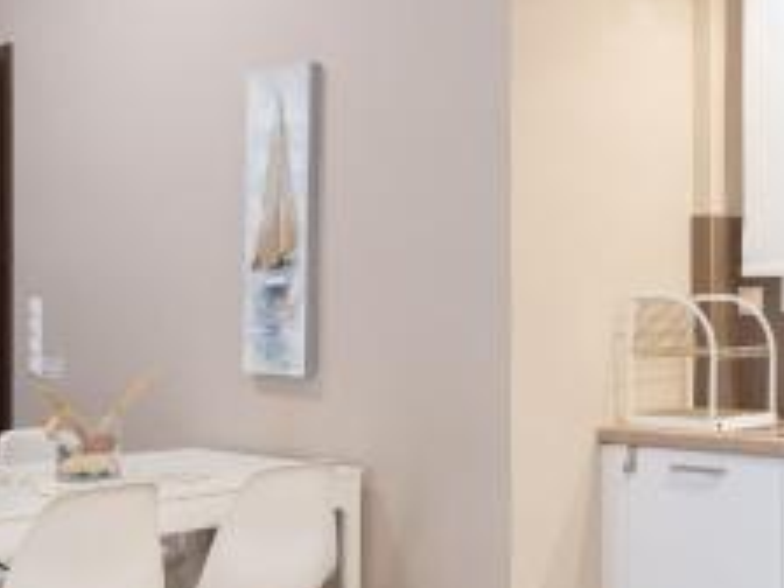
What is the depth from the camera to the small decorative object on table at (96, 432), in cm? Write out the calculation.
Edge pixels: (44, 385), (149, 385)
Real size across the view ≈ 26.2 cm
Size in the image = 149 - 44 = 105 px
Focal length ≈ 1200 px
Depth = focal length * real size / size in the image = 1200 * 26.2 / 105 = 299.4 cm
